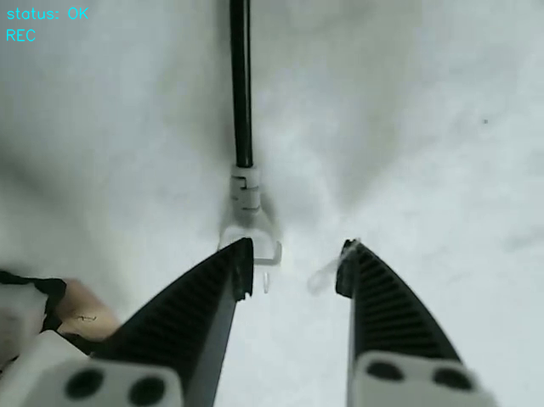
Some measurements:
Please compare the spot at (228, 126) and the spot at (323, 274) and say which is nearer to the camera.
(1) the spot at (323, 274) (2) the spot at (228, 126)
2

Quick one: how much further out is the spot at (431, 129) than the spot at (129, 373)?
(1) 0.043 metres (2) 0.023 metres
1

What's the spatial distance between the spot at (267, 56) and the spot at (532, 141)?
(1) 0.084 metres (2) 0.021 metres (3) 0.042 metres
1

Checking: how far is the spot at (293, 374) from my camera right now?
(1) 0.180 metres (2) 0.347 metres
1

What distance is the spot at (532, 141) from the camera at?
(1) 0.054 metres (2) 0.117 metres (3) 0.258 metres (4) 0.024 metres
2

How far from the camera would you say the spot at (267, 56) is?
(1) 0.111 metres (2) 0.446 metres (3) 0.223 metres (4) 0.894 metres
1

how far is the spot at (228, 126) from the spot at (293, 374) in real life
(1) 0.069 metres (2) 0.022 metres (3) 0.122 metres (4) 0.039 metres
3

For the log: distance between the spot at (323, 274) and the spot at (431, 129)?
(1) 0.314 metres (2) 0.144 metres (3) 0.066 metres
3

